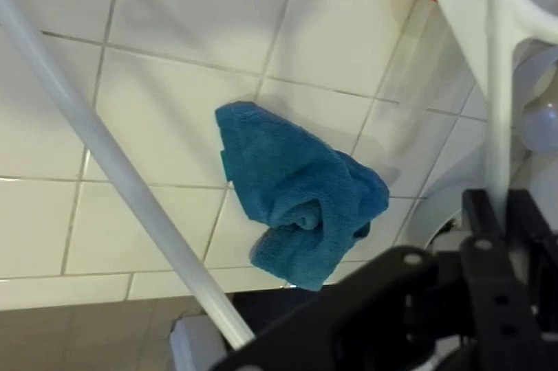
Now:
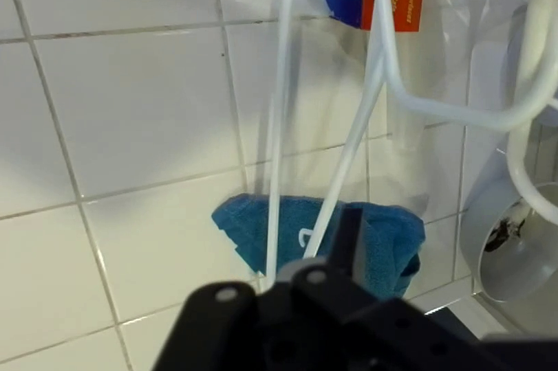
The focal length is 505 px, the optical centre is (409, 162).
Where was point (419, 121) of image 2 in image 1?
[426, 101]
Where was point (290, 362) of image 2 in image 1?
on the gripper
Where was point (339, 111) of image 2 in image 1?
[364, 63]
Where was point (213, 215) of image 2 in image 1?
[218, 110]
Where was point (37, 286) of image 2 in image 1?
[23, 110]
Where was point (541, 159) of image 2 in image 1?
hidden
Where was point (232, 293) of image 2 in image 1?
on the gripper
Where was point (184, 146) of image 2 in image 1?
[221, 34]
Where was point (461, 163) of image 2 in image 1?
[438, 153]
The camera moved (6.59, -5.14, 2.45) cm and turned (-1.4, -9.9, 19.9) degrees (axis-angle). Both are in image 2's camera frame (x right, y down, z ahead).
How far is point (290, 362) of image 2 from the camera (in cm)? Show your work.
Match in image 1: it moves with the camera, so can't triangulate
Estimated depth ≈ 11.5 cm
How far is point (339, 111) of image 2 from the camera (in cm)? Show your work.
Match in image 1: (364, 63)
Lens distortion: small
With the camera's turn undone = (364, 63) rotated by (1.4, 9.9, -19.9) degrees = (417, 57)
Shift in x = 417 - 339 = 78 px
Pixels from centre = 417 - 409 = 8 px
Depth = (focal length * move right - pixels from centre * move ahead) / shift = (505 * 6.59 - 8 * 2.45) / 78 = (3327.95 - 19.6) / 78 = 3308.35 / 78 = 42.4 cm
